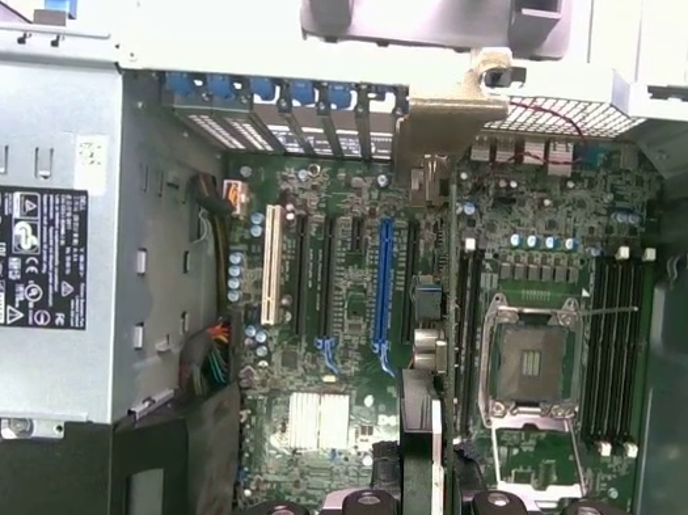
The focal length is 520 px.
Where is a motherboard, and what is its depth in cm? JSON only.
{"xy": [341, 279], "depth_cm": 38.4}
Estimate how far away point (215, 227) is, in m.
0.365
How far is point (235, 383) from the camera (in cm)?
35.7
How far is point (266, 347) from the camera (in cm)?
38.4
